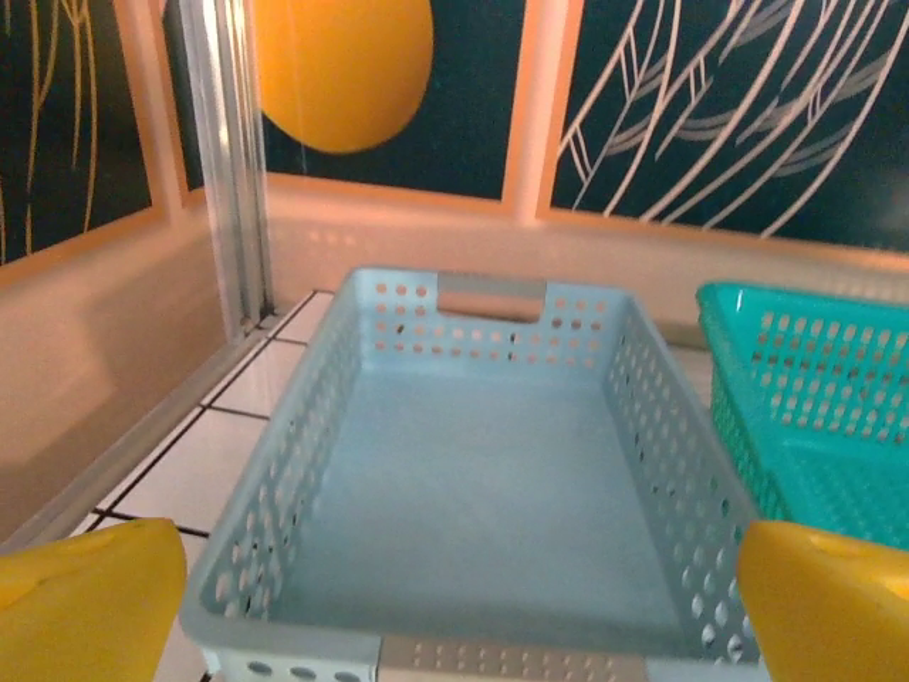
Q: In a horizontally flipped print of this photo, which half, right or left, should you tell a friend to check for the part of the teal basket at x=810, y=368?
A: Left.
Q: If the wrist turned the camera away from the teal basket at x=810, y=368, would it be turning left or right?
A: Left.
